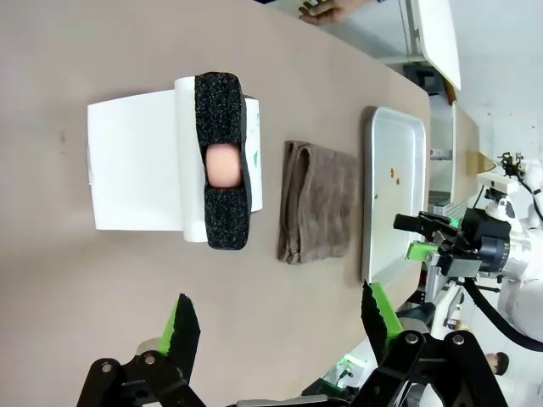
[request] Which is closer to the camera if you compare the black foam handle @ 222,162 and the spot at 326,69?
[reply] the black foam handle @ 222,162
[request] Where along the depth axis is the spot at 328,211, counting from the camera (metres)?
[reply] about 0.450 m
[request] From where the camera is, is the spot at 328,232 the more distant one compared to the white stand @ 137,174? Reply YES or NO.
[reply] YES
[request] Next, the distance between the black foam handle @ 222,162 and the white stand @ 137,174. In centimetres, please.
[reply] about 11.0 cm
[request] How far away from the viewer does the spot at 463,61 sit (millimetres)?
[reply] about 3046 mm
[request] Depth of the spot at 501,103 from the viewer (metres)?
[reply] about 2.809 m
